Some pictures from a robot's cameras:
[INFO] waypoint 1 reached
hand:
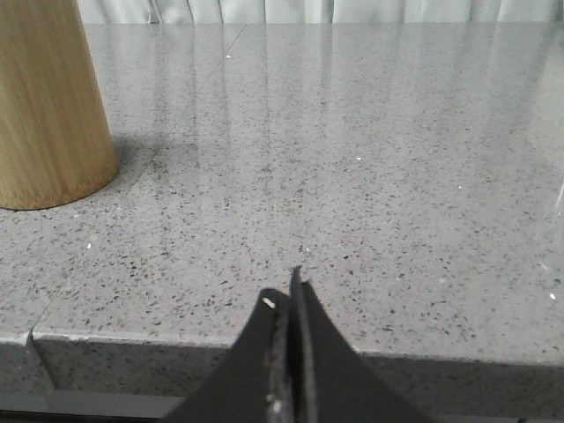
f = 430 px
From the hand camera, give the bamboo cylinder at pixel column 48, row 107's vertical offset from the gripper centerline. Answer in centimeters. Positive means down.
-3.5
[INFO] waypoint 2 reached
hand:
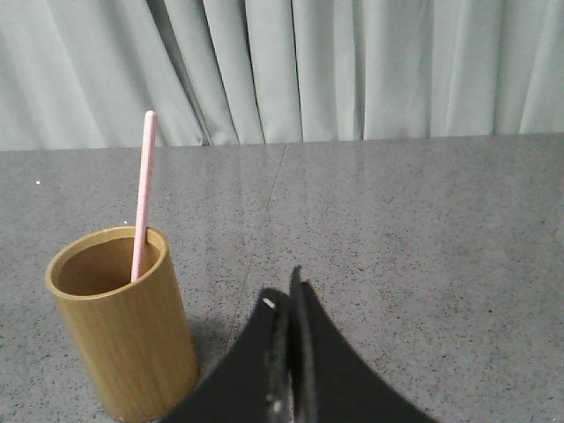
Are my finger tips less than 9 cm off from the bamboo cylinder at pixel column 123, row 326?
no
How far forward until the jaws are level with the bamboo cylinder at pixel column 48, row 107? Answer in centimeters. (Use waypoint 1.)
14.1
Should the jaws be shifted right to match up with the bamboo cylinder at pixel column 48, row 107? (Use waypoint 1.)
no
